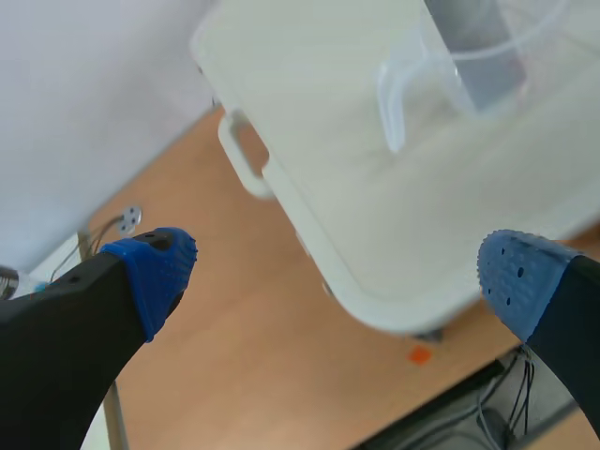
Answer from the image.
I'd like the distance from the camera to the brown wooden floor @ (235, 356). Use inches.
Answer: About 22.5 inches from the camera.
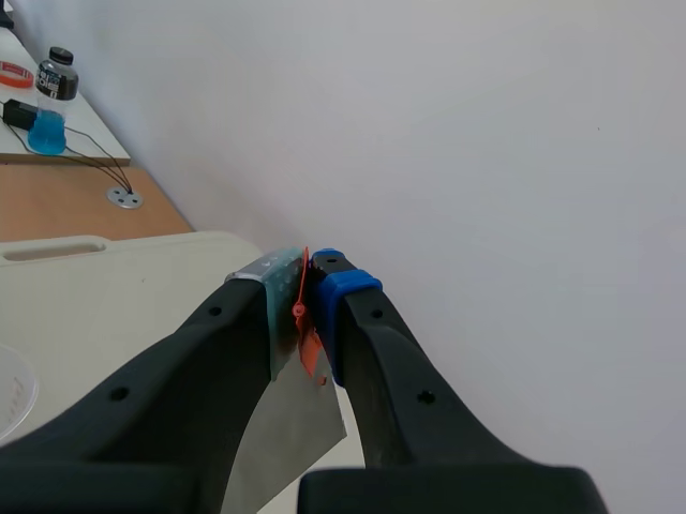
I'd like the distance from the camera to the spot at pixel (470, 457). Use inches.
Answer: About 2.2 inches from the camera.
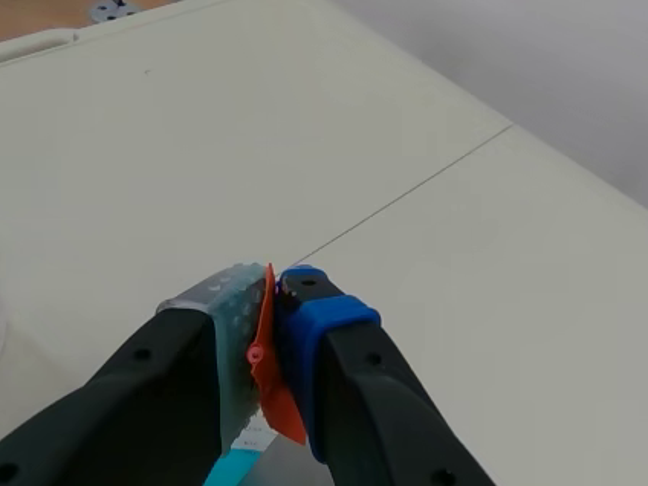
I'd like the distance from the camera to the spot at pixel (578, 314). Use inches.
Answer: About 13.7 inches from the camera.
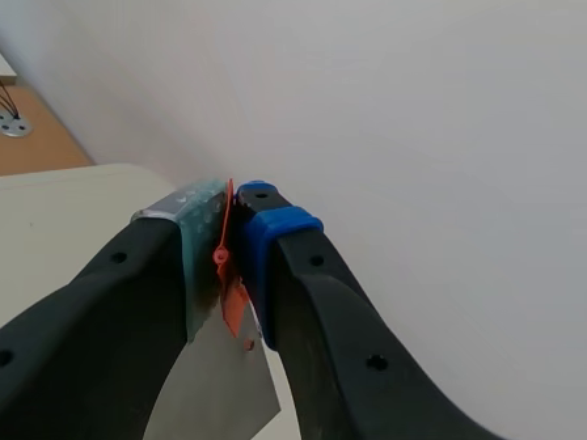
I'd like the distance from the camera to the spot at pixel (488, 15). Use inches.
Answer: About 21.3 inches from the camera.
